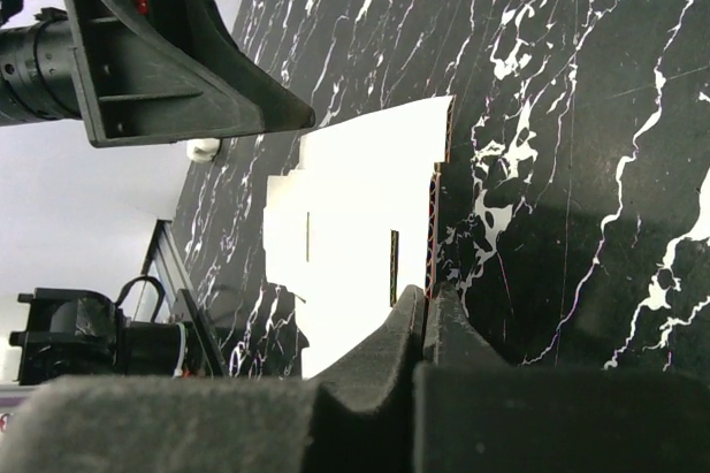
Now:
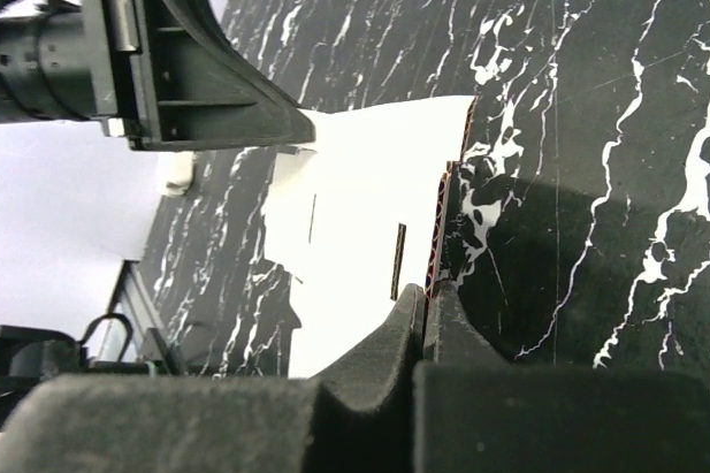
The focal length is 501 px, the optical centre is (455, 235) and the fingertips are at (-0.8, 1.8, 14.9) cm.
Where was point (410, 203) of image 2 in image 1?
[402, 209]
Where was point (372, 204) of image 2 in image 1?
[363, 213]
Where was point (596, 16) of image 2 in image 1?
[621, 17]
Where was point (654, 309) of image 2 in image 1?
[655, 336]
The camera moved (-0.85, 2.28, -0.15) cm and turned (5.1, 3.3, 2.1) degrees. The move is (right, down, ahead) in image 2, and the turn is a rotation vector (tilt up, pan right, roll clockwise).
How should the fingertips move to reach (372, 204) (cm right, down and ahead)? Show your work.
In image 1: (363, 213)
Lens distortion: small
Without the rotation = (363, 213) rotated by (-5.1, -3.3, -2.1) degrees = (333, 262)
Shift in y = 262 - 204 = 58 px
Pixels from centre = 262 - 235 = 27 px
Depth = (focal length · move down - pixels from centre · move ahead) / shift = (501 · 2.28 - 27 · (-0.15)) / 58 = (1142.28 - (-4.05)) / 58 = 1146.33 / 58 = 19.8 cm
Right of the camera = (x - centre x) · depth / focal length = (372 - 455) · 19.8 / 501 = -3.3 cm
Down from the camera = (y - centre y) · depth / focal length = (204 - 235) · 19.8 / 501 = -1.2 cm
From the fingertips = (right, down, depth) - fingertips = (-3.3, -1.2, 19.8) - (-0.8, 1.8, 14.9) = (-2.5, -3.0, 4.9) cm
Between the fingers? no
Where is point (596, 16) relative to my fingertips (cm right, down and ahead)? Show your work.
In image 1: (621, 17)
Lens distortion: small
Without the rotation = (621, 17) rotated by (-5.1, -3.3, -2.1) degrees = (578, 66)
Shift in y = 66 - 16 = 50 px
Pixels from centre = 66 - 235 = -169 px
Depth = (focal length · move down - pixels from centre · move ahead) / shift = (501 · 2.28 - (-169) · (-0.15)) / 50 = (1142.28 - 25.35) / 50 = 1116.93 / 50 = 22.3 cm
Right of the camera = (x - centre x) · depth / focal length = (596 - 455) · 22.3 / 501 = 6.3 cm
Down from the camera = (y - centre y) · depth / focal length = (16 - 235) · 22.3 / 501 = -9.7 cm
From the fingertips = (right, down, depth) - fingertips = (6.3, -9.7, 22.3) - (-0.8, 1.8, 14.9) = (7.1, -11.5, 7.4) cm
Between the fingers? no
